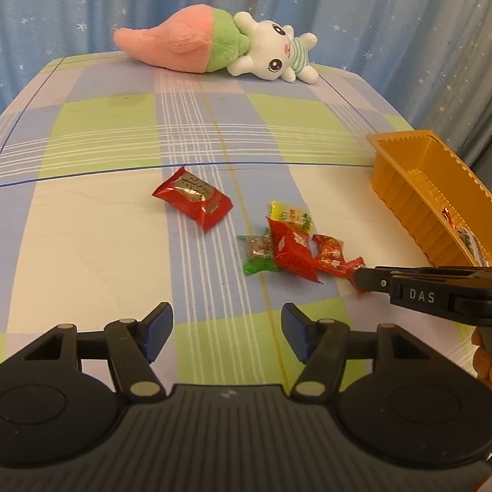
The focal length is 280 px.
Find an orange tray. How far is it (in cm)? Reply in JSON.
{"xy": [419, 176], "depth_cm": 37.9}
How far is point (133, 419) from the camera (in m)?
0.049
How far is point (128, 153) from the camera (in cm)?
30.2
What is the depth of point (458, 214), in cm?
34.4
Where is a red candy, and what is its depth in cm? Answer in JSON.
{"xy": [183, 190], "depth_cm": 24.2}
